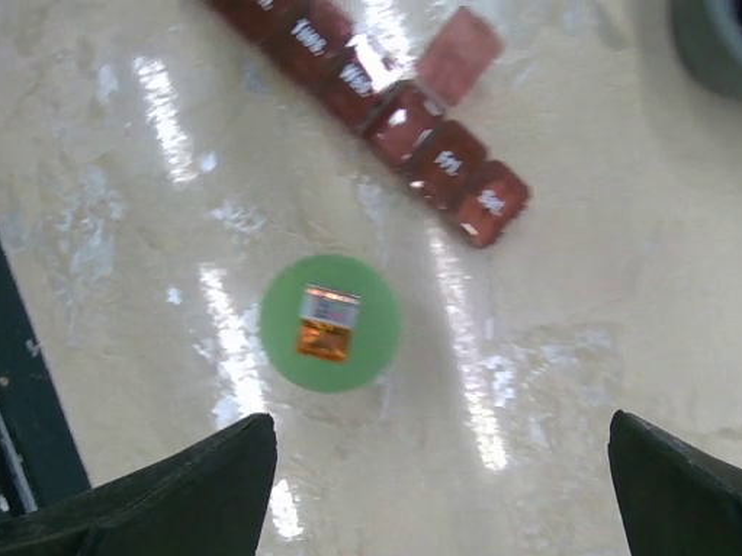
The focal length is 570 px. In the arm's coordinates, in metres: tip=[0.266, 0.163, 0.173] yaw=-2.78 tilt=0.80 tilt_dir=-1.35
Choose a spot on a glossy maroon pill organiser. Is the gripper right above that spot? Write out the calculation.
Glossy maroon pill organiser: pixel (308, 37)
Spot straight below the gripper: (402, 363)
Offset right in the image ≈ -0.044 m
Offset up in the image ≈ 0.157 m
Image right, in the arm's axes = (cos(yaw), sin(yaw)) = (cos(-2.78), sin(-2.78)) = (-0.935, -0.354)
Image up, in the arm's axes = (-sin(yaw), cos(yaw)) = (0.354, -0.935)
Move = offset right × image right + offset up × image up = -0.044 × (-0.935, -0.354) + 0.157 × (0.354, -0.935) = (0.097, -0.131) m
New position = tip + move = (0.266, 0.163) + (0.097, -0.131) = (0.363, 0.032) m
Length of the move = √(0.097² + (-0.131)²) = 0.163 m
Lined up (within 0.02 m)? 0.163 ≥ 0.02, so no
